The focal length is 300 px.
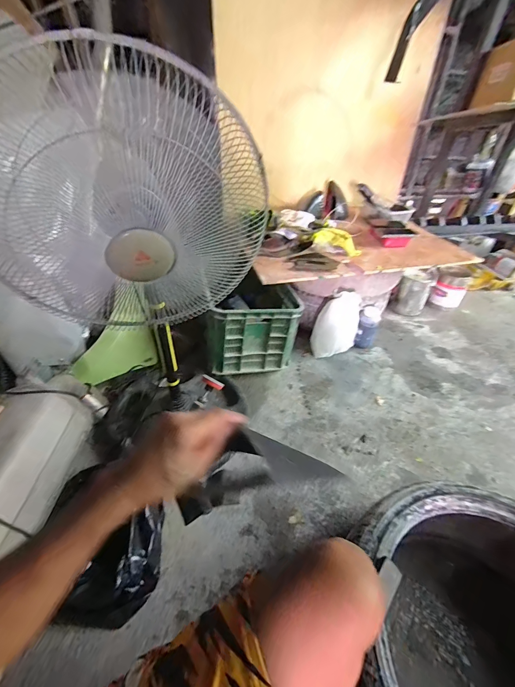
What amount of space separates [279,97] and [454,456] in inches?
71.22

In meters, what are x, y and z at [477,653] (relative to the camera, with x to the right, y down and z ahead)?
(0.511, 0.720, 0.702)

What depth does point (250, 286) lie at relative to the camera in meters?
1.48

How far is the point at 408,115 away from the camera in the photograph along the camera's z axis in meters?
1.85

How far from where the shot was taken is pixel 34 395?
2.474 ft

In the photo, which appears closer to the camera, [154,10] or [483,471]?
[483,471]

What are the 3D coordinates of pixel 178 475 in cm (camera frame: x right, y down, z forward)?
(-8.1, 13.6, 31.1)

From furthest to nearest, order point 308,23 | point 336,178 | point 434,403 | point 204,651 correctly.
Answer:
point 336,178, point 308,23, point 434,403, point 204,651

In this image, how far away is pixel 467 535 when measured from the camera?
2.753 ft

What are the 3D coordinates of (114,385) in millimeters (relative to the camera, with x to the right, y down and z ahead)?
(-590, 174, 1247)

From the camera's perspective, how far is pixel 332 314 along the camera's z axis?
1.30 meters

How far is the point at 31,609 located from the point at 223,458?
0.68 metres

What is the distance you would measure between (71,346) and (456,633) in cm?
136.5

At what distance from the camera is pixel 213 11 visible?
1230 millimetres

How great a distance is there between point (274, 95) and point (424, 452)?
177.6cm

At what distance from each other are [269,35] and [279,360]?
1460mm

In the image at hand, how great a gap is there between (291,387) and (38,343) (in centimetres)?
94.3

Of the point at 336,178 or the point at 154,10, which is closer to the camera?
the point at 154,10

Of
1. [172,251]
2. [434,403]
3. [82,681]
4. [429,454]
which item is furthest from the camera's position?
[434,403]

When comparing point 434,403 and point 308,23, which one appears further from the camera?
point 308,23

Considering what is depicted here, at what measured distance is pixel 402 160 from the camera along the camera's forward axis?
200.2 centimetres

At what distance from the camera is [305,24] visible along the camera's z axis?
1.36 m

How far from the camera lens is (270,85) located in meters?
1.50
